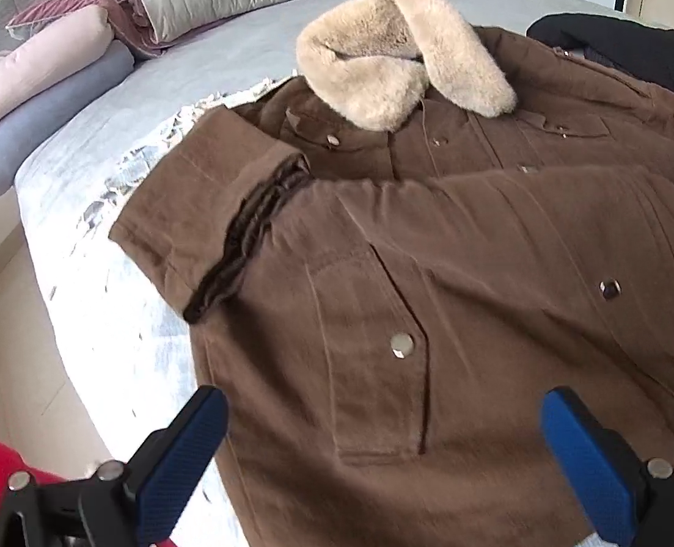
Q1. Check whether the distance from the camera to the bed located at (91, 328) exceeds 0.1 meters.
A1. yes

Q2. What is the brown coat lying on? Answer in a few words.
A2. On a bed

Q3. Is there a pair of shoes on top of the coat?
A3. No, there are no shoes on top of the coat.

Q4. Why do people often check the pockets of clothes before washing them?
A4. They want to avoid washing things like tissues, coins or keys by mistake.

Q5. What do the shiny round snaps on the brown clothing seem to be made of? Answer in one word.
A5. Metal

